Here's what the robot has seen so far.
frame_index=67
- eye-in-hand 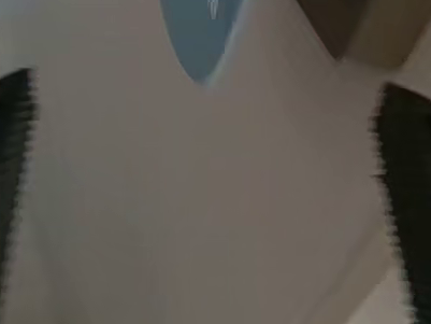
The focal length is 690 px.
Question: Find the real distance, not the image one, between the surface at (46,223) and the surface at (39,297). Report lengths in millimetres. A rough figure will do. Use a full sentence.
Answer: The distance from the surface at (46,223) to the surface at (39,297) is 137 mm.

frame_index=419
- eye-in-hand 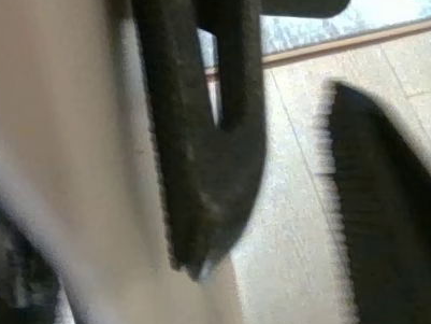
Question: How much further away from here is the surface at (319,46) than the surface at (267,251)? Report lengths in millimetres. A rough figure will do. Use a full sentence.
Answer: From the camera, the surface at (319,46) is more distant than the surface at (267,251) by 213 mm.

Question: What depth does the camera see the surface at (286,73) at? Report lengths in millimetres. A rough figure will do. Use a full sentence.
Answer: In this image, the depth of the surface at (286,73) is roughly 1255 mm.

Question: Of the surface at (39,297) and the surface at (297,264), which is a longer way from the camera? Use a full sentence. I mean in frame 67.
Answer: Seen from the camera, of the surface at (39,297) and the surface at (297,264) the further one is the surface at (39,297).

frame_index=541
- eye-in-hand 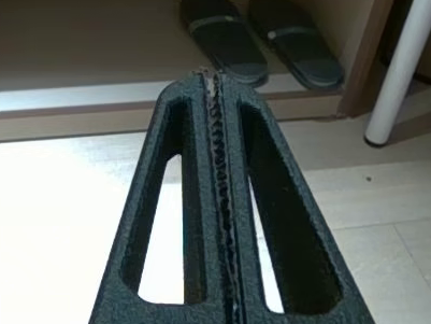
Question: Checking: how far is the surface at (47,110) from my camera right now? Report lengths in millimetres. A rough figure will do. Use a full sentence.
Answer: The camera is separated from the surface at (47,110) by 1121 mm.

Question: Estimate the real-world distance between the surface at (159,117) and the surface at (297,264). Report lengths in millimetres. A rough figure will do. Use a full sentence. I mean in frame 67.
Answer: The distance from the surface at (159,117) to the surface at (297,264) is 167 mm.

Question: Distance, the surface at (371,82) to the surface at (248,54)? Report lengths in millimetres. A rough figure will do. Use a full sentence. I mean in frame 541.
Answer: The surface at (371,82) and the surface at (248,54) sit about 244 mm from each other.

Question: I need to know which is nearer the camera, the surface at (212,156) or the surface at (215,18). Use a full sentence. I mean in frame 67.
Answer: Checking the surface at (212,156) against the surface at (215,18), the one with less depth is the surface at (215,18).

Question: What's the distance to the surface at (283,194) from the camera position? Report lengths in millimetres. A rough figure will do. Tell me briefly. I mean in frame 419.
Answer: The depth of the surface at (283,194) is 1117 mm.

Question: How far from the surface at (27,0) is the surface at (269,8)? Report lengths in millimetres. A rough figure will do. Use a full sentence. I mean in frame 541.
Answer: The surface at (269,8) and the surface at (27,0) sit about 468 mm from each other.

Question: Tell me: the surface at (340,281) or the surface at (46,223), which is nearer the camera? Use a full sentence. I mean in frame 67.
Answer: Weighing the surface at (340,281) against the surface at (46,223) for camera distance, the nearer is the surface at (340,281).

